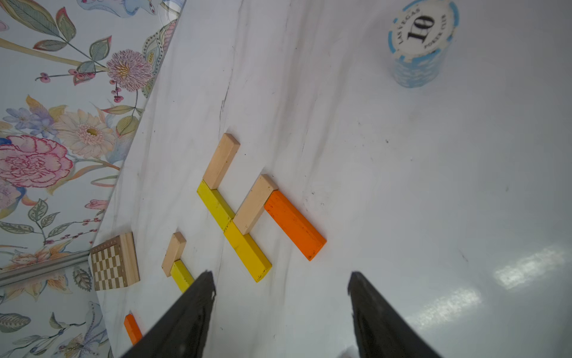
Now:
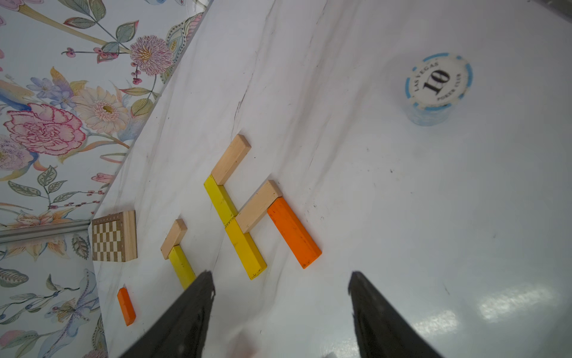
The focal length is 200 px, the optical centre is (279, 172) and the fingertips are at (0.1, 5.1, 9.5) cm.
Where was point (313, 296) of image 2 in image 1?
[323, 289]
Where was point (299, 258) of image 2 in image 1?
[303, 251]
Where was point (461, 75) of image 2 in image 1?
[446, 16]
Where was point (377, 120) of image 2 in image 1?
[364, 90]
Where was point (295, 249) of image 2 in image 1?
[298, 242]
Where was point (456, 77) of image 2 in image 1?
[441, 19]
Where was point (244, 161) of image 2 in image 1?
[234, 160]
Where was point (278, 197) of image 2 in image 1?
[273, 190]
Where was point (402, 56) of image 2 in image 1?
[381, 18]
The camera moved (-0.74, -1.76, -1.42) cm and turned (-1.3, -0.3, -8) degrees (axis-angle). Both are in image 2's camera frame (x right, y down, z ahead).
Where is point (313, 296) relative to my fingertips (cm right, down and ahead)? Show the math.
Same point in image 1: (323, 289)
Lens distortion: small
With the camera's turn undone = (323, 289) rotated by (1.3, 0.3, 8) degrees = (307, 288)
Disparity in y = 288 - 296 = -8 px, too small to triangulate
Depth: about 26.6 cm
Right of the camera: about 4.5 cm
Down from the camera: about 15.4 cm
Offset = (right, down, depth) - fingertips = (4.5, 15.4, 26.6) - (0.1, 5.1, 9.5) = (4.4, 10.3, 17.1) cm
Between the fingers? no
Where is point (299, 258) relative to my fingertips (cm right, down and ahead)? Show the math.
Same point in image 1: (303, 251)
Lens distortion: small, but non-square pixels can throw off triangulation
Depth: about 26.3 cm
Right of the camera: about 2.6 cm
Down from the camera: about 10.6 cm
Offset = (right, down, depth) - fingertips = (2.6, 10.6, 26.3) - (0.1, 5.1, 9.5) = (2.5, 5.5, 16.8) cm
Between the fingers? no
